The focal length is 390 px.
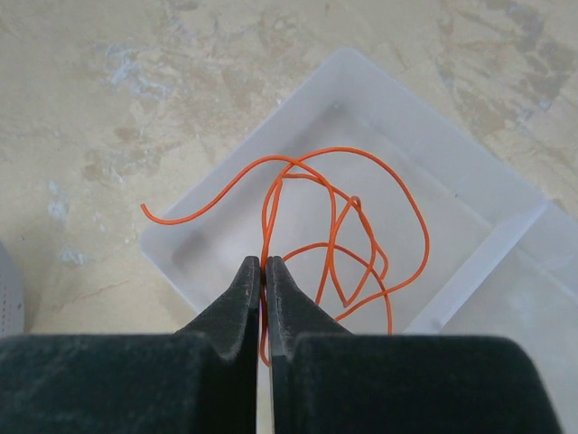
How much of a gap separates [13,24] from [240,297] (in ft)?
1.160

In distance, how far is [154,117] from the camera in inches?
11.38

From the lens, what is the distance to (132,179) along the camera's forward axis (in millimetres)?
277

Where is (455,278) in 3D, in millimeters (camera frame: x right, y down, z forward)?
(104, 38, 251)

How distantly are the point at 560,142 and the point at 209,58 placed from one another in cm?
26.1

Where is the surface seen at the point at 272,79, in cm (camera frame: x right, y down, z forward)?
(-1.3, -10.4, 29.7)

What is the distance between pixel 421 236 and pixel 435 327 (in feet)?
0.214

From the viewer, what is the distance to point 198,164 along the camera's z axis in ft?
0.917

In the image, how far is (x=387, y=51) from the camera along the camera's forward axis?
30.2cm

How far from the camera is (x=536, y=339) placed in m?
0.246

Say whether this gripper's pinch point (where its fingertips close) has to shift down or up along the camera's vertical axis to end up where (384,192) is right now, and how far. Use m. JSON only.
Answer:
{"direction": "up", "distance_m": 0.034}

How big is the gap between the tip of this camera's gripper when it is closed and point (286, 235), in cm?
11.6

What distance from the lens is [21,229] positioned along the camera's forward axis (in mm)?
268

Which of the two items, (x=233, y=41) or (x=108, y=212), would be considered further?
(x=233, y=41)

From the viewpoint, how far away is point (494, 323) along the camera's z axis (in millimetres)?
249

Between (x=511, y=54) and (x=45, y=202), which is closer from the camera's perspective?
(x=45, y=202)

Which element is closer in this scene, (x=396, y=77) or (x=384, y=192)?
(x=384, y=192)

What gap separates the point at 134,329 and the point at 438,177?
0.743 ft

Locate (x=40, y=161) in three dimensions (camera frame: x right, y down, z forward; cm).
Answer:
(-18.5, -4.1, 28.1)

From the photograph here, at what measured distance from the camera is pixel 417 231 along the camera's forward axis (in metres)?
0.265

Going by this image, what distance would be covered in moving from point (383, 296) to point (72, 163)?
0.785 ft

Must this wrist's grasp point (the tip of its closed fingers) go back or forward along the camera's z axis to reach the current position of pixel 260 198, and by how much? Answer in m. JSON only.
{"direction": "forward", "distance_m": 0.122}

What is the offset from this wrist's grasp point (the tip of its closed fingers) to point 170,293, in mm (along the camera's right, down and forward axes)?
(-69, 33, 107)

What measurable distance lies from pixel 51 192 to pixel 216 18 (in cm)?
18.5

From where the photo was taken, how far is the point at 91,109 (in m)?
0.292
